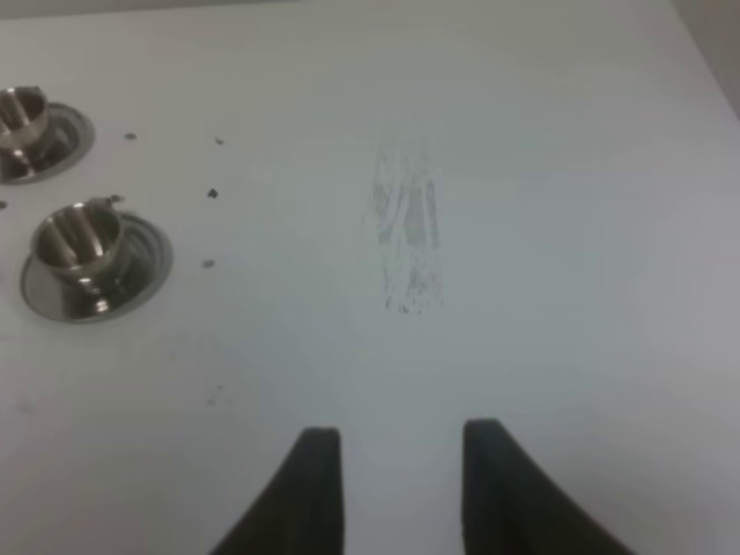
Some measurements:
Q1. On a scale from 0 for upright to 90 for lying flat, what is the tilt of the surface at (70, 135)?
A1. 68 degrees

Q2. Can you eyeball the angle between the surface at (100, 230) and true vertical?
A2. 52 degrees

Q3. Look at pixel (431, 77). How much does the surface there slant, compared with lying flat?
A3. 0 degrees

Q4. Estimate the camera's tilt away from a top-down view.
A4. 39 degrees

